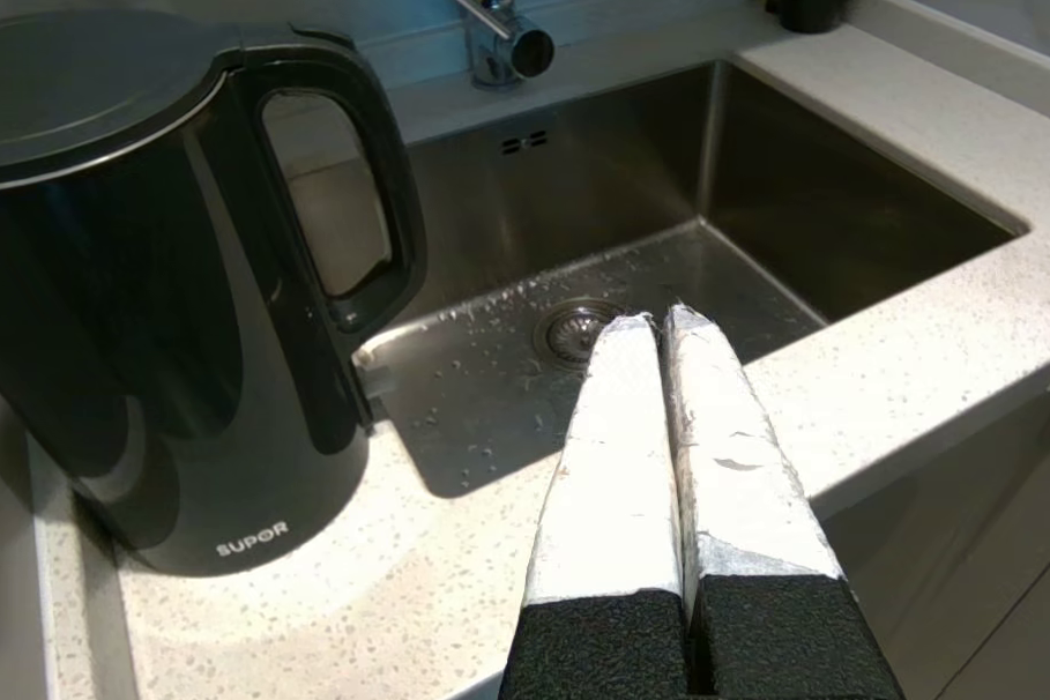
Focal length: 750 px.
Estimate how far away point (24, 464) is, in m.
0.364
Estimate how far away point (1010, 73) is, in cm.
72.5
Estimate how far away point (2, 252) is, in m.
0.237
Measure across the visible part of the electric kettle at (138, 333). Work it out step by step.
Actual size ≈ 25.0 cm
Opposite edges: (138, 10), (138, 558)
Size in pixels = 558 - 10 = 548 px
